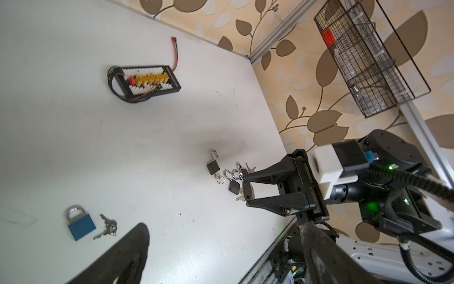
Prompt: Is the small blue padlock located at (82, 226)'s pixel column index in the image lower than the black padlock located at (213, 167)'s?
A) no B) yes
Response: B

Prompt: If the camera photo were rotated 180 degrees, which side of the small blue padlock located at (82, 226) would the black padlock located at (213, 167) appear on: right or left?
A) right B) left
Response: B

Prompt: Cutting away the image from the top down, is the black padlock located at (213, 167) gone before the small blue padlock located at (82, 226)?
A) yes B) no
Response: A

